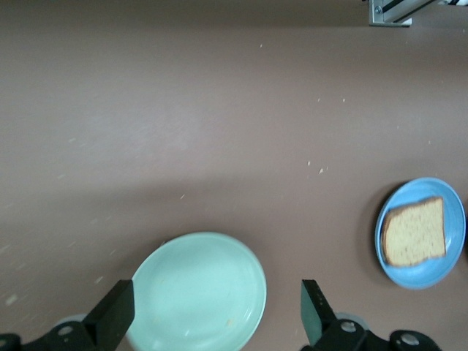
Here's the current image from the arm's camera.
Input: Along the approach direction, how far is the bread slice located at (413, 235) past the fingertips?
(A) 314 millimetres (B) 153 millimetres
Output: A
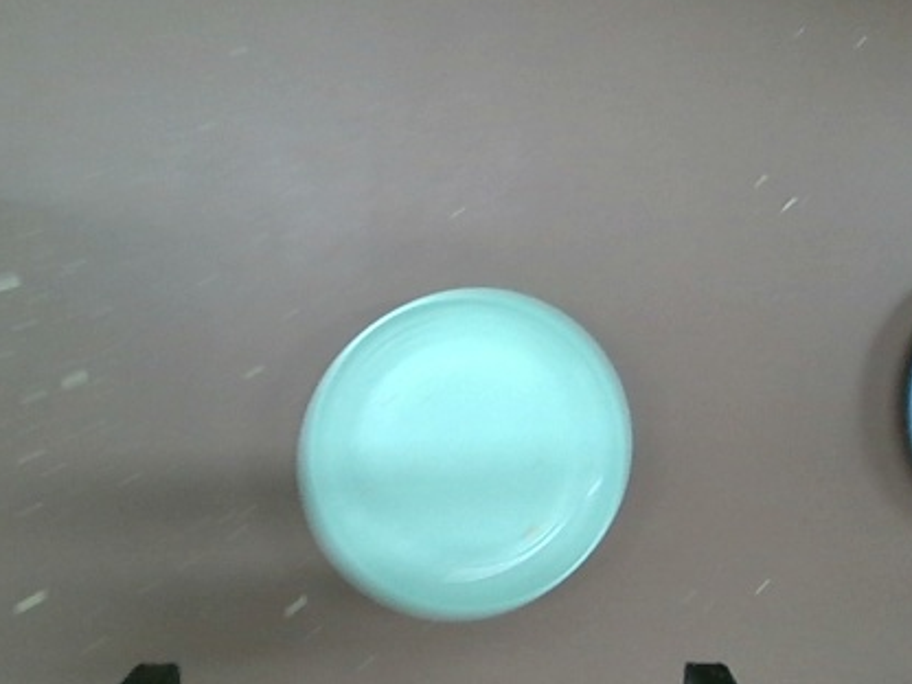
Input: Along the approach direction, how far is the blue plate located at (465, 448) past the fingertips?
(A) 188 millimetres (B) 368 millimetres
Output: B
